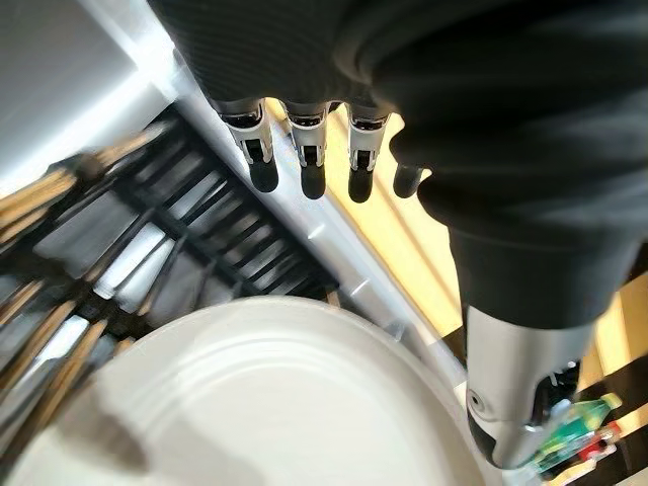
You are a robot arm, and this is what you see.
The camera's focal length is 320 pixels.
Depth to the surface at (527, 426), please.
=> 77mm
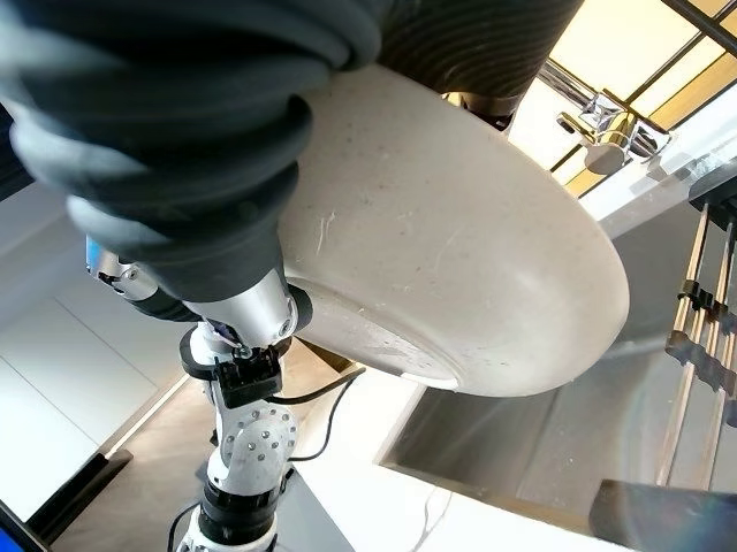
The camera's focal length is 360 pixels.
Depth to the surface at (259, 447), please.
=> 331mm
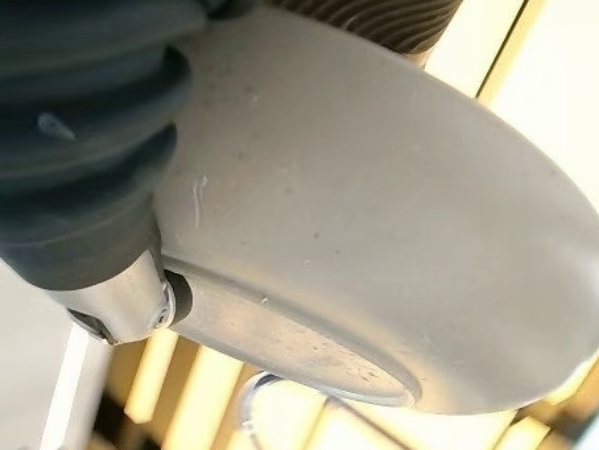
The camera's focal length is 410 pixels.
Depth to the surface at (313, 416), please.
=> 589mm
